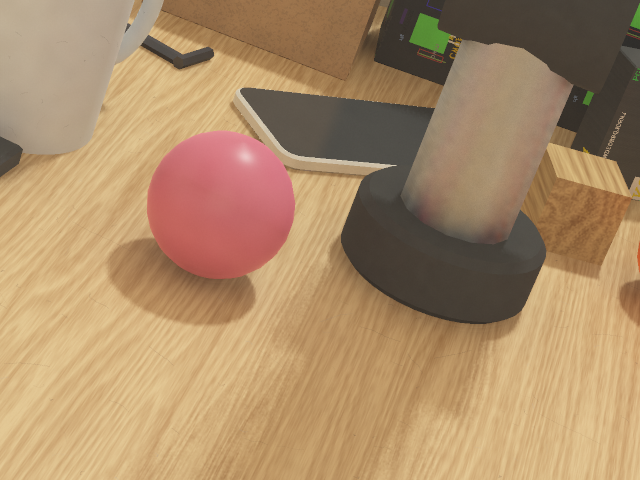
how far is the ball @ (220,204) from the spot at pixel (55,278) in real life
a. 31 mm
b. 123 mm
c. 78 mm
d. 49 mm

c.

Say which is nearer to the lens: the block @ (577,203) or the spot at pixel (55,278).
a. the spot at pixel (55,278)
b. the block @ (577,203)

a.

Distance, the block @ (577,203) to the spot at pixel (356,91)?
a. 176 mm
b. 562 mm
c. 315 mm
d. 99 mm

a.

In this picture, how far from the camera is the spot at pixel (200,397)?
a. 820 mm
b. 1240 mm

a.

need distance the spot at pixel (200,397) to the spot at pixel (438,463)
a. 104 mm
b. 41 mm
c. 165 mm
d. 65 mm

a.

